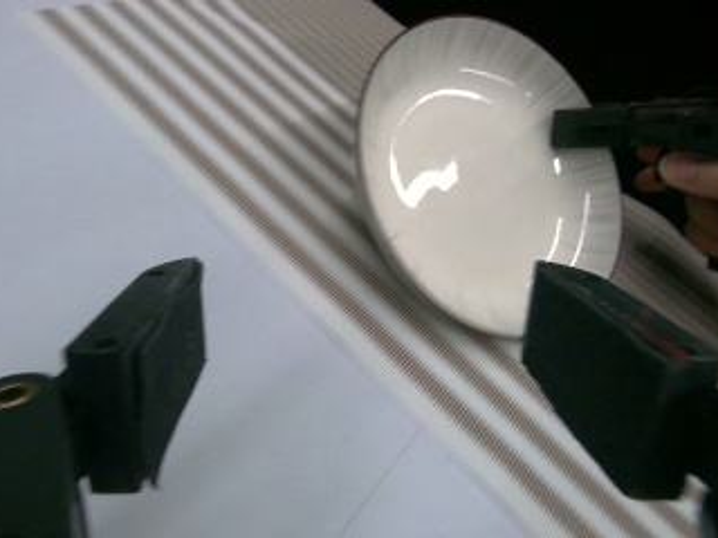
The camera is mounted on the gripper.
1. how far away is the point at [606, 198] from the camera in this shot
(in inches) No need to be exact. Just the number.
12
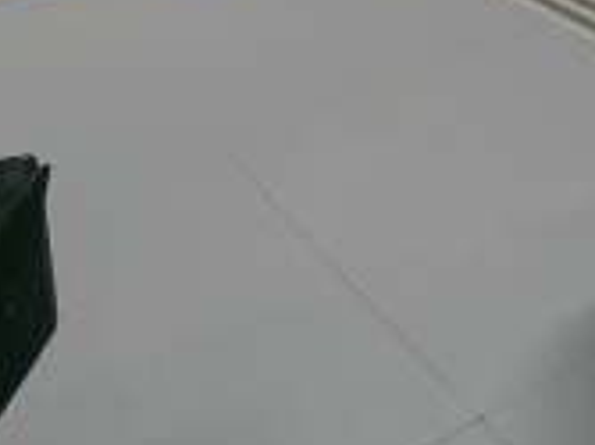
2. how far away is the point at [83, 161] from the camera in this shot
(in inches) No need to be exact. Just the number.
12
